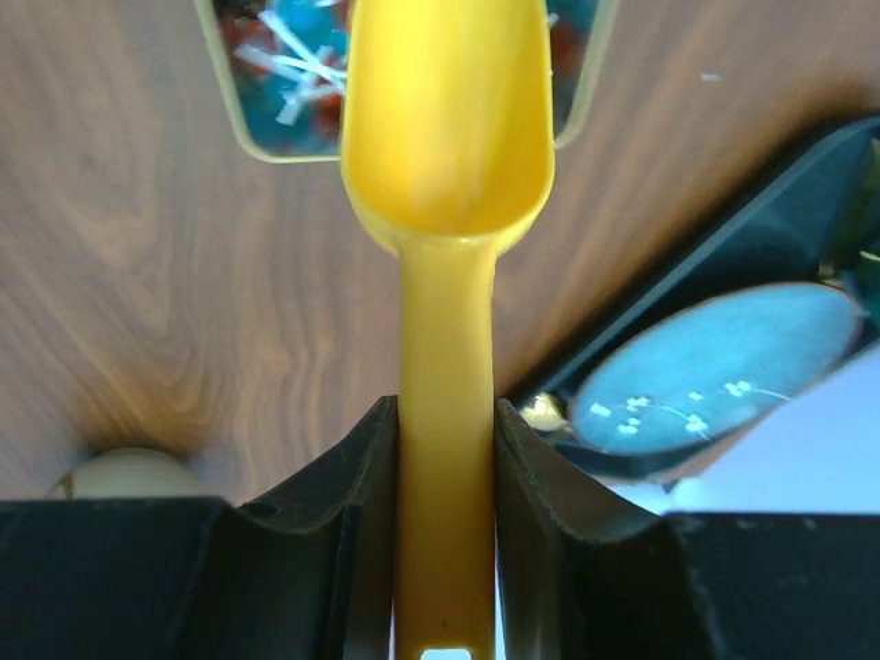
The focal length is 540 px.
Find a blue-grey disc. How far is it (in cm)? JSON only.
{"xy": [715, 365], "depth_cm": 42.4}
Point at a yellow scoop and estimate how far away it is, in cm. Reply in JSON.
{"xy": [447, 124], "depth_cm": 12.4}
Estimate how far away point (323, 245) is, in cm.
27.5
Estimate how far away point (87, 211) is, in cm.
23.6
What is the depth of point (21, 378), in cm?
31.0
